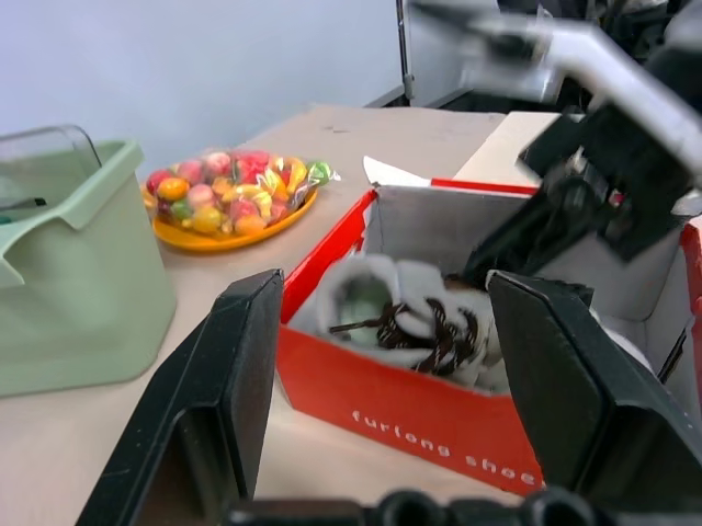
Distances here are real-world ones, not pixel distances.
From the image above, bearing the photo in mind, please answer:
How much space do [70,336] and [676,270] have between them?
36.1 centimetres

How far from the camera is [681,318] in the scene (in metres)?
0.21

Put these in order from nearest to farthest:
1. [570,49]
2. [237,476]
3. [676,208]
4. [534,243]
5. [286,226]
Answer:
[237,476] < [570,49] < [676,208] < [534,243] < [286,226]

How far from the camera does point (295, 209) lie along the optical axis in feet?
1.51

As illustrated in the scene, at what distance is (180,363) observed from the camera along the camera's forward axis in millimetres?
66

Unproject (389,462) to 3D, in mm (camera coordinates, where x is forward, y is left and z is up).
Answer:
(230, -21, -107)

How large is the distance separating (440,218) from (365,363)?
14.8cm

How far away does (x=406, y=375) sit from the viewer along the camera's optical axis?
18.9 centimetres

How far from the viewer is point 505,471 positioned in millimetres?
197

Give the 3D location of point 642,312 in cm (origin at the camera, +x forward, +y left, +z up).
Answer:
(27.2, -18.6, -3.2)

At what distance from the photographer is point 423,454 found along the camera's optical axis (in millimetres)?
222

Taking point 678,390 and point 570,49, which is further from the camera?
point 678,390

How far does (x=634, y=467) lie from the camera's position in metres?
0.06

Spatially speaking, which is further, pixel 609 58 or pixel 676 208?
pixel 676 208

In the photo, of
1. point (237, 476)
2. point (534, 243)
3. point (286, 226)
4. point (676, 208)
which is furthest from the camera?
point (286, 226)

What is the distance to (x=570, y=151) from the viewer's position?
0.18 metres

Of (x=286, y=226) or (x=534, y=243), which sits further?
(x=286, y=226)

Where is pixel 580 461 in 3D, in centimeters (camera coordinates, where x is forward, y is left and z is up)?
(6.5, -3.5, -3.0)

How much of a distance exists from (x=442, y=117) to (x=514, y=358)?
657mm

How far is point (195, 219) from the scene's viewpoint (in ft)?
1.49

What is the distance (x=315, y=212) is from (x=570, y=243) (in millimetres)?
317

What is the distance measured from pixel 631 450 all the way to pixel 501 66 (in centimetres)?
13.4

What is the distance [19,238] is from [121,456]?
0.23 m
